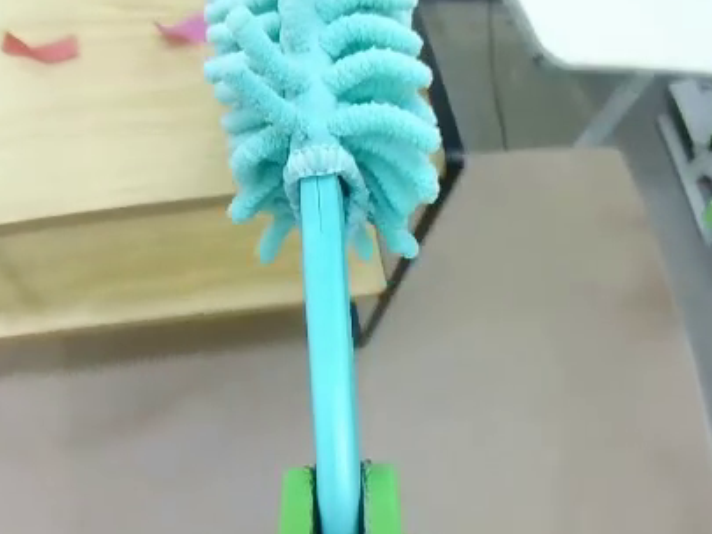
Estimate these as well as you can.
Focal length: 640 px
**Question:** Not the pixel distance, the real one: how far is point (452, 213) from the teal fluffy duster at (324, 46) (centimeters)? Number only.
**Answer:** 60.8

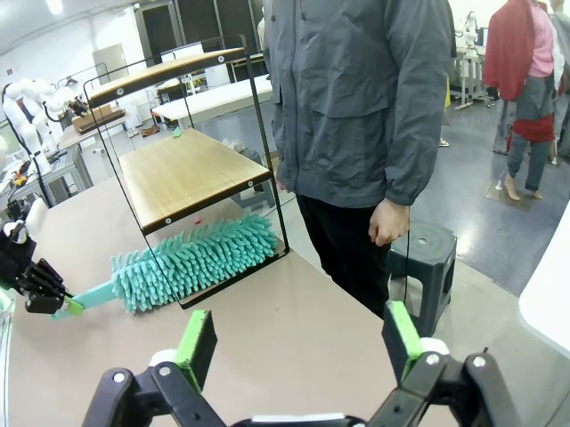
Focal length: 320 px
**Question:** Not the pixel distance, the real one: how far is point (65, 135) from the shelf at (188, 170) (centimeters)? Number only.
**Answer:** 237.3

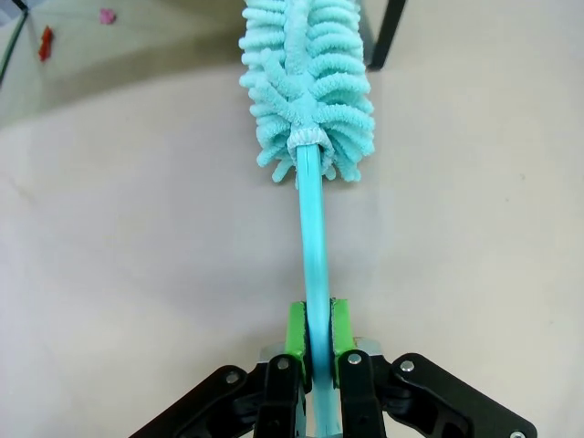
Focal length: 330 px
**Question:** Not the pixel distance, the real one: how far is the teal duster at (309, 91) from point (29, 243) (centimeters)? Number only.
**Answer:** 24.9

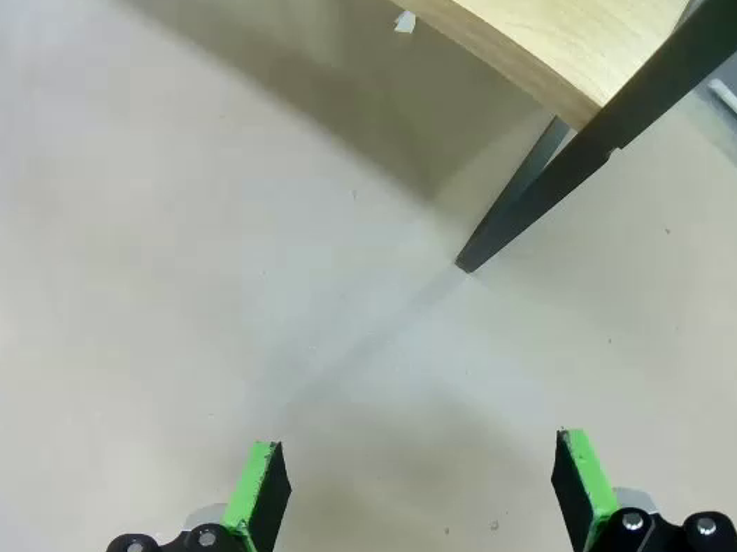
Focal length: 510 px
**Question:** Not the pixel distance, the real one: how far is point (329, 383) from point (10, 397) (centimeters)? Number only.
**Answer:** 19.1

